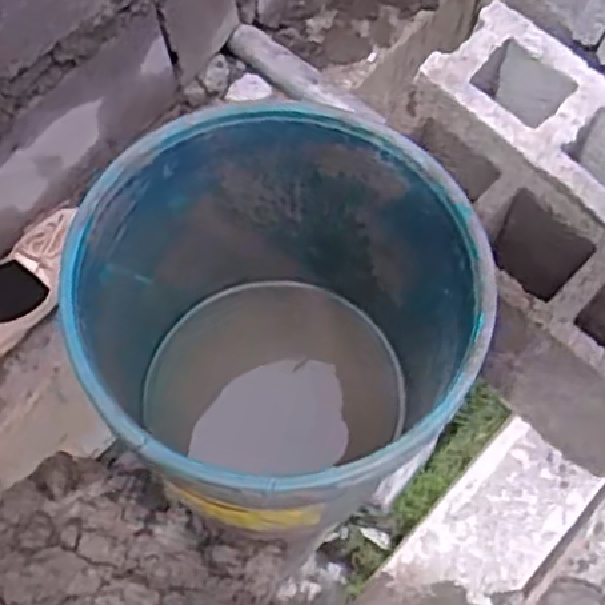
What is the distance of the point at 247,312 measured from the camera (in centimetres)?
98.2

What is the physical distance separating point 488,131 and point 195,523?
483 mm

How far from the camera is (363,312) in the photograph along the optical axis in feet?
2.945

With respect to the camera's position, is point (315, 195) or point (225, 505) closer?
point (225, 505)

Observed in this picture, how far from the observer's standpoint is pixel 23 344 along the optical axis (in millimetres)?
1076

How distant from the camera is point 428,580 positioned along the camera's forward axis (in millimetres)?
878

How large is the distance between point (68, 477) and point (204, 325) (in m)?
0.221

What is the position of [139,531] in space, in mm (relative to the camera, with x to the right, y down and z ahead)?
(-156, 218, 820)

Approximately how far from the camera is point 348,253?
84.6cm

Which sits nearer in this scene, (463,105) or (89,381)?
(89,381)

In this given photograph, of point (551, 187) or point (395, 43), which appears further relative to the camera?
point (395, 43)

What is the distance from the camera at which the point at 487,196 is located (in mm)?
844

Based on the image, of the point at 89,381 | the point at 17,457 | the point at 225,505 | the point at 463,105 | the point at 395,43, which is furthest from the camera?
the point at 395,43

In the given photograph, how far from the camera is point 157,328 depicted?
2.945ft

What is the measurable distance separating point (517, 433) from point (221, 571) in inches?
14.04

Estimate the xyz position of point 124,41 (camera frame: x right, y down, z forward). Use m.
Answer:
(-0.215, -0.314, 1.041)

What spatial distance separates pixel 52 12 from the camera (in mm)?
910

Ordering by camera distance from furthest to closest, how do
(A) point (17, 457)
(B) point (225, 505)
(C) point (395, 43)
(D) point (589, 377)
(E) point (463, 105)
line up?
(C) point (395, 43), (A) point (17, 457), (E) point (463, 105), (D) point (589, 377), (B) point (225, 505)

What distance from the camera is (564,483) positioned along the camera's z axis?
3.056 feet

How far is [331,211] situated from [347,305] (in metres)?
0.136

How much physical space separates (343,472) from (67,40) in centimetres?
62.4

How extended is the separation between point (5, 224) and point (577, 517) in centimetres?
74.6

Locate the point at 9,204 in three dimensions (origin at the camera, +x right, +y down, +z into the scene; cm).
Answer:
(-35.9, -12.0, 105.4)
